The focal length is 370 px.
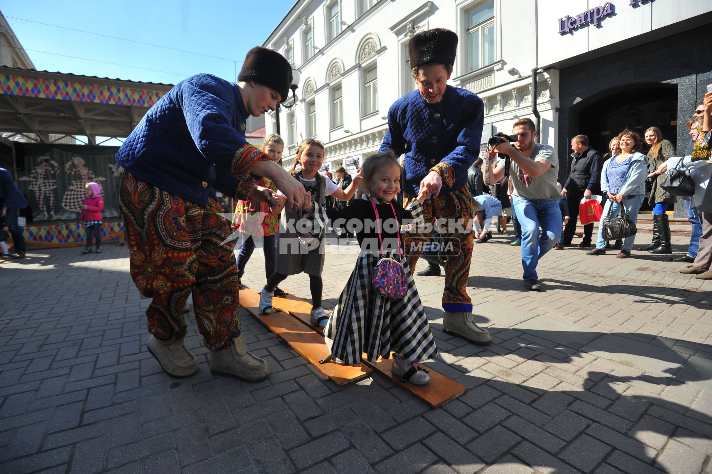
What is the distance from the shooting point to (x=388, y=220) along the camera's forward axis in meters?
2.26

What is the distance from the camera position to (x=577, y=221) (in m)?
8.87

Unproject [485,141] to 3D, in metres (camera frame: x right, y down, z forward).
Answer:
(4.26, -3.14, 12.02)

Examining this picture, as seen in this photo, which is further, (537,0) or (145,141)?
(537,0)

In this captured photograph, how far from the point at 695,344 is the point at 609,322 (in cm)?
59

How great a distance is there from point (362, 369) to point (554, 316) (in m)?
2.08

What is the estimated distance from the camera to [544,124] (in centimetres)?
1096

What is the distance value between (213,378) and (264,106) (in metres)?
1.73

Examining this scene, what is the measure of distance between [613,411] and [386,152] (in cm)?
185

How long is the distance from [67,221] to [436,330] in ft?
38.4

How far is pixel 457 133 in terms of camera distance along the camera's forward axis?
105 inches

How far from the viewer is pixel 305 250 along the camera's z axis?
10.5ft

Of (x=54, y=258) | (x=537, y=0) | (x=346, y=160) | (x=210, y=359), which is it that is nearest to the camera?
(x=210, y=359)

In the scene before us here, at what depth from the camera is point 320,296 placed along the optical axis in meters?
3.28

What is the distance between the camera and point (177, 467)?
153cm

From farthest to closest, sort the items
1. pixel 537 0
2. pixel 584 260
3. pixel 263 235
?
pixel 537 0
pixel 584 260
pixel 263 235

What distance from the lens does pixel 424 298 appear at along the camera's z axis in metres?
4.04

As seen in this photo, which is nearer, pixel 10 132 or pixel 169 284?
pixel 169 284

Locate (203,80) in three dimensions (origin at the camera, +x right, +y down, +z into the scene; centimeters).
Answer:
(-81, -83, 195)

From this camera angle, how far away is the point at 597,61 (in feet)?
32.2

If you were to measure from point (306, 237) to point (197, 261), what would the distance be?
1117mm

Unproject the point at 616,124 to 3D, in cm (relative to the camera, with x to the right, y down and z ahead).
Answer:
(778, -335, 1095)
